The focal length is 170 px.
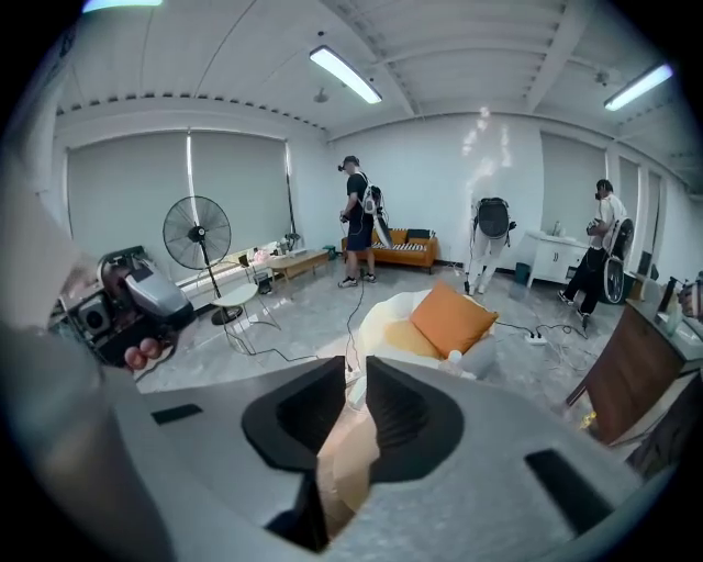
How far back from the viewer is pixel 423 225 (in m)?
2.920

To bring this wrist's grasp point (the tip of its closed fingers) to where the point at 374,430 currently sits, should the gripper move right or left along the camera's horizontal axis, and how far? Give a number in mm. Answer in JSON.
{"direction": "right", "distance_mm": 93}

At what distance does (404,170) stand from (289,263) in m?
2.641

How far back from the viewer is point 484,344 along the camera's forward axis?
0.747m

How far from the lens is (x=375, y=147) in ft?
9.289

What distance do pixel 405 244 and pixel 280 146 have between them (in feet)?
10.174

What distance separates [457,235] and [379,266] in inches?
60.81

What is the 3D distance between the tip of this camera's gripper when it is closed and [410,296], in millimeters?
1384

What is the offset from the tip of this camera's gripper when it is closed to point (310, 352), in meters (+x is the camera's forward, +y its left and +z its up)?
(1.184, 0.360, -0.584)

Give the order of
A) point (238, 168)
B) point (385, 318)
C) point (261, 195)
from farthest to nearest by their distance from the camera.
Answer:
1. point (261, 195)
2. point (238, 168)
3. point (385, 318)

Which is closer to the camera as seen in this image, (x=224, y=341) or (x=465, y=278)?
(x=224, y=341)

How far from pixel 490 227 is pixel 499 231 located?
0.309 ft

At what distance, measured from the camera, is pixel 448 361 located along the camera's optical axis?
387 mm

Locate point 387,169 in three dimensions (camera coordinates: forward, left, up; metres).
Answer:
(2.892, -0.648, 2.115)

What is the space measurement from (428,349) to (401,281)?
1.591 meters

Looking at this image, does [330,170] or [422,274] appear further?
[330,170]

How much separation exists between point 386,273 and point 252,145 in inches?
128.45

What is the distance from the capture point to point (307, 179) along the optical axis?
9.984ft

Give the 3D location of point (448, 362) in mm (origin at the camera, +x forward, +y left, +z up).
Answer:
(386, -257, -234)

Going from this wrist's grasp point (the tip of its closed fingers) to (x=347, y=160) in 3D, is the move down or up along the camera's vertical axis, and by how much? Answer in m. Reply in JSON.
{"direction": "up", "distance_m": 1.540}

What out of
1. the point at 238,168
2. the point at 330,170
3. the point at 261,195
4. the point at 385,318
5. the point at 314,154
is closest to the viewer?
the point at 385,318

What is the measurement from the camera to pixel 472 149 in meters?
1.958

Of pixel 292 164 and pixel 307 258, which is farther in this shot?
pixel 292 164

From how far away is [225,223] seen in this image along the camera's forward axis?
1644 mm

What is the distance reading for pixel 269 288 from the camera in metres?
2.551

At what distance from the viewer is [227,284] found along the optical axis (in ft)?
7.073

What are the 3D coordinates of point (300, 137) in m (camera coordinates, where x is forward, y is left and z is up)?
(2.656, 1.078, 2.796)
